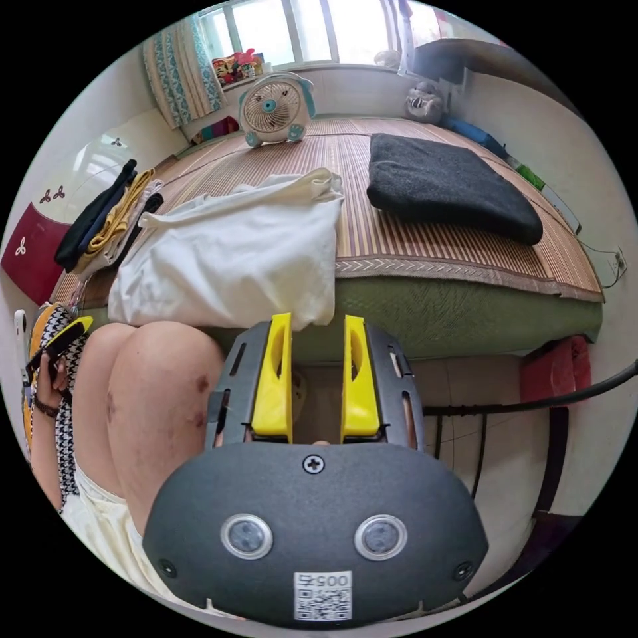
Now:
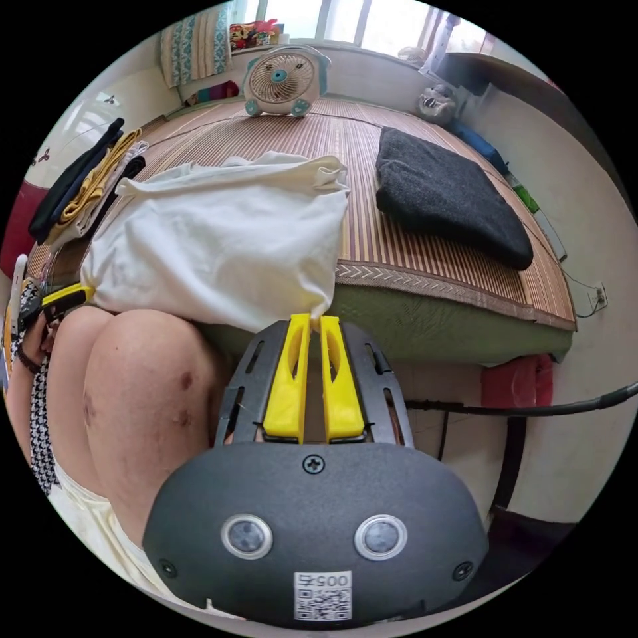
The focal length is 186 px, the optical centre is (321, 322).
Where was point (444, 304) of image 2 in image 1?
[454, 286]
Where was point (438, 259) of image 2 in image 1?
[441, 243]
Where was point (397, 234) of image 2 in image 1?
[396, 227]
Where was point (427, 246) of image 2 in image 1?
[428, 233]
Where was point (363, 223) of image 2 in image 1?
[361, 222]
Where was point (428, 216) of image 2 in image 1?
[422, 203]
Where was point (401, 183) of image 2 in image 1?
[390, 179]
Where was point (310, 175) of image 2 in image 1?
[306, 189]
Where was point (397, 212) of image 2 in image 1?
[390, 206]
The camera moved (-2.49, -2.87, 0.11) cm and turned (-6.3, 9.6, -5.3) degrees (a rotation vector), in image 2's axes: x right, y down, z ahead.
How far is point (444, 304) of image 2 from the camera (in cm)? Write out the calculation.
Match in image 1: (454, 286)
Lens distortion: too large to triangulate
Depth ≈ 20.4 cm
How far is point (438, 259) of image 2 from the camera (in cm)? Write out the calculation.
Match in image 1: (441, 243)
Lens distortion: too large to triangulate
Depth ≈ 21.6 cm
